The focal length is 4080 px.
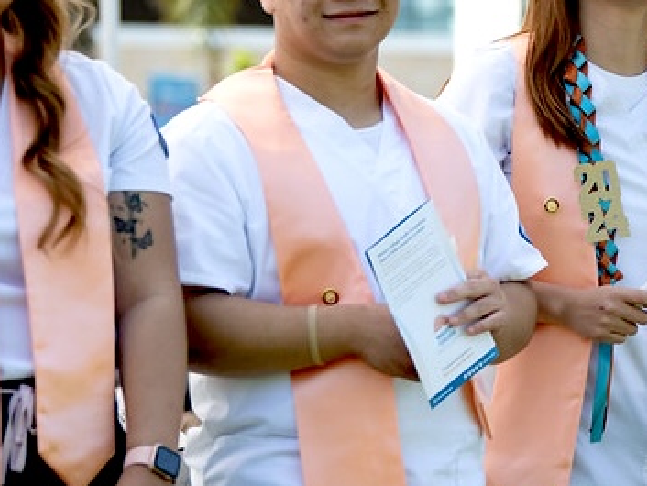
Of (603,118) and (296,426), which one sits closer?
(296,426)

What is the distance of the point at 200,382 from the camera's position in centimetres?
650

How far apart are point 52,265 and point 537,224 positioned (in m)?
1.80

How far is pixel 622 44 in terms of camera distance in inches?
295

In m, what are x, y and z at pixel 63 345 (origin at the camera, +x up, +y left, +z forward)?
(-0.14, 0.36, 5.61)

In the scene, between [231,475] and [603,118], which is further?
[603,118]

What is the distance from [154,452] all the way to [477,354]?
776mm

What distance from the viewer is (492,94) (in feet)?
24.2

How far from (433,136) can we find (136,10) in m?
58.6

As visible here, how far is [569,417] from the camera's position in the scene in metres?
7.16

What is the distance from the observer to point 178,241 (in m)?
6.23

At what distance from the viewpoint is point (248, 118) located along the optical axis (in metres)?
6.45

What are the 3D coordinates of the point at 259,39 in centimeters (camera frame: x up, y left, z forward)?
(310, 98, 6229)

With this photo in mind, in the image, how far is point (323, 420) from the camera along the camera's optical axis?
6234 mm

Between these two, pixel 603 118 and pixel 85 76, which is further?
pixel 603 118

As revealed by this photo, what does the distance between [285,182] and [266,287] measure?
168 mm

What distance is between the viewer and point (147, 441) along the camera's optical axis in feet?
18.8

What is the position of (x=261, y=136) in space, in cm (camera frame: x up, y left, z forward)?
(17, 10, 639)

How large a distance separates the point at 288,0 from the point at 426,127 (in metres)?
0.31

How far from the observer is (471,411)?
21.6 feet

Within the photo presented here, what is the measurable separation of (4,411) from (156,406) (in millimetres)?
307
